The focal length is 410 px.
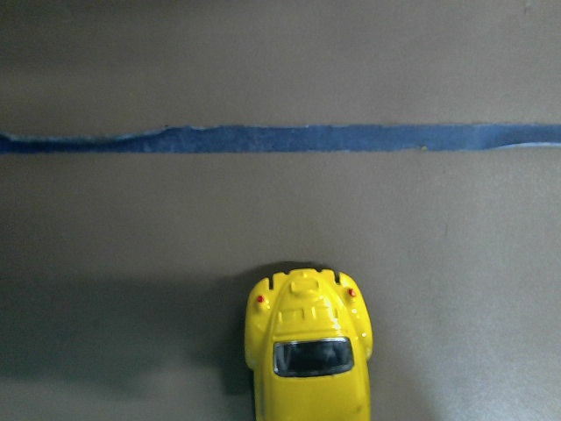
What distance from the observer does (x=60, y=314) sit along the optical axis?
0.528ft

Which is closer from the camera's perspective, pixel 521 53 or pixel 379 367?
pixel 521 53

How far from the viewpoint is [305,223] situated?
0.157m

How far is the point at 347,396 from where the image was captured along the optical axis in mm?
129

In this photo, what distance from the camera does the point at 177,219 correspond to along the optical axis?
15.5 centimetres

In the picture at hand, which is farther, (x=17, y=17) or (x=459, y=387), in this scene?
(x=459, y=387)

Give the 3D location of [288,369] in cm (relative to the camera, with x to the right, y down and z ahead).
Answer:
(0.2, 5.2, 13.0)

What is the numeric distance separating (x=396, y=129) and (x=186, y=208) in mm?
84

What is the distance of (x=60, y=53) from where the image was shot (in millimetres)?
140

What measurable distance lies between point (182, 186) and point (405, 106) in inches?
3.44

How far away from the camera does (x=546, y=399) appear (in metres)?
0.179

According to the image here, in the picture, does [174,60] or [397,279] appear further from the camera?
[397,279]

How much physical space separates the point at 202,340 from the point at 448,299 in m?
0.102

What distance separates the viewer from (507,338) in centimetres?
17.2

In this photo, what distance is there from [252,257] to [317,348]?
0.044 m

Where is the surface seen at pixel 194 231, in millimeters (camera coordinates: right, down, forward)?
(-34, 8, 156)

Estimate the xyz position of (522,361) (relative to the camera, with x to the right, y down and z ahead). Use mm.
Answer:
(104, 66, 174)

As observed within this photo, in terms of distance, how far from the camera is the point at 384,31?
0.469 ft

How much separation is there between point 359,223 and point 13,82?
0.135 metres

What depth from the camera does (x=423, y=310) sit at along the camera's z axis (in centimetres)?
16.7

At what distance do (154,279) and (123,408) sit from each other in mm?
60
